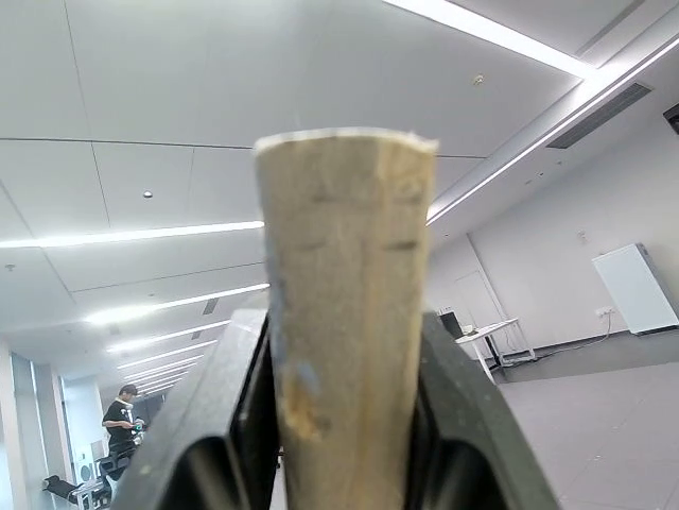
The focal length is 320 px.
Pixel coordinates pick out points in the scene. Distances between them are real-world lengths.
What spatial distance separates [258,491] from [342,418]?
0.073ft

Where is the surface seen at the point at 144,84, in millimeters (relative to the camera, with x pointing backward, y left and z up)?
(-1714, 1023, 1003)

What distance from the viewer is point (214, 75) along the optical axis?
179.2 centimetres

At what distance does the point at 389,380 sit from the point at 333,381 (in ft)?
0.036

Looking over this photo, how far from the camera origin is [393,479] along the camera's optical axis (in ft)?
0.217

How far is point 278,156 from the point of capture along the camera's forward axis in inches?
2.15

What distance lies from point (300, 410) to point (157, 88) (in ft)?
7.224

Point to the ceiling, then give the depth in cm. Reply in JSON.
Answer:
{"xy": [160, 85], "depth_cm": 174.7}

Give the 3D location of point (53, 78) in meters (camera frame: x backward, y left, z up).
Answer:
(-1.531, 1.370, 0.943)

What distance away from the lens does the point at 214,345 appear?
2.76 inches

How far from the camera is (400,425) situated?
0.064m

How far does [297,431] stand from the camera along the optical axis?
6.4 cm

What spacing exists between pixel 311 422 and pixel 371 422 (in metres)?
0.012

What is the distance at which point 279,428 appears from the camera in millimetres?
67

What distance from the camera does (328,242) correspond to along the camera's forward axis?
0.057 metres
